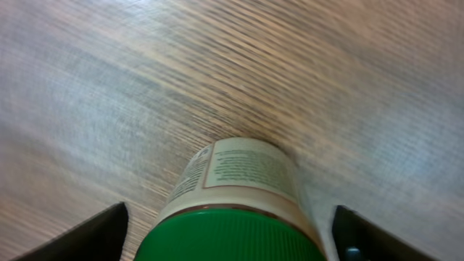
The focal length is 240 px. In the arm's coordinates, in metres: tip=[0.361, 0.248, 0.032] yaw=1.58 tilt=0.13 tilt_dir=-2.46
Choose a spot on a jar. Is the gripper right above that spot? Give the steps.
Jar: at (230, 217)
Spot straight below the gripper: (235, 166)
Gap right in the image ≈ 0.002 m
Gap up in the image ≈ 0.019 m, after correcting for the viewing angle (in raw pixels, the point is below the landing spot)
Image right, in the arm's axes = (cos(yaw), sin(yaw)) = (cos(1.58), sin(1.58)) = (-0.009, 1.000)
Image up, in the arm's axes = (-sin(yaw), cos(yaw)) = (-1.000, -0.009)
Move = gap right · image right + gap up · image up = 0.002 · (-0.009, 1.000) + 0.019 · (-1.000, -0.009) = (-0.019, 0.002) m
New position = tip + move = (0.361, 0.248) + (-0.019, 0.002) = (0.342, 0.250) m
Distance to move = √((-0.019)² + 0.002²) = 0.019 m
Lined up (within 0.02 m)? 0.019 < 0.02, so yes
